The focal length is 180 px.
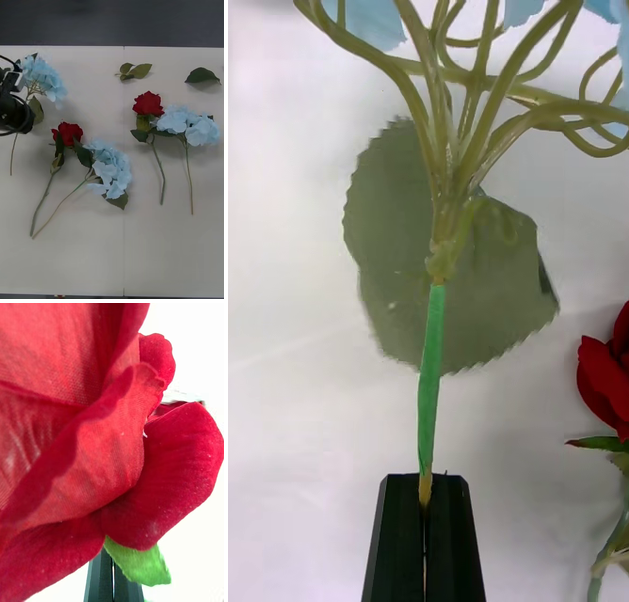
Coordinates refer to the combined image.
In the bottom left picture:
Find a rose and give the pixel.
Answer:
[93, 429]

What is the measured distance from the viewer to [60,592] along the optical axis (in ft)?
1.074

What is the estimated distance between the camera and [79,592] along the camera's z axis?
33.4 centimetres

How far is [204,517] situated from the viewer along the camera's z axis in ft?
1.248
